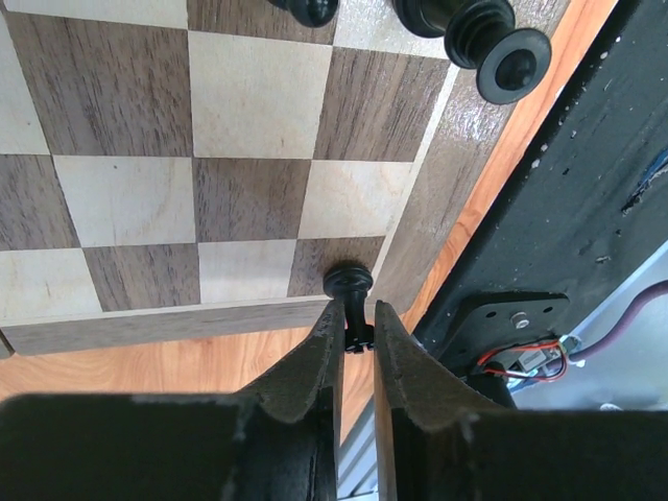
Say whether point <594, 199> is located less than 40cm from the camera that shot this. True or false?
true
Say whether point <406, 145> is located less than 6cm from the camera that shot this. True or false?
false
Say whether point <108, 256> is located less than 5cm from the camera that shot this. True or false?
false
Say whether point <12, 237> is located less than 20cm from the camera that shot this. True or false?
true
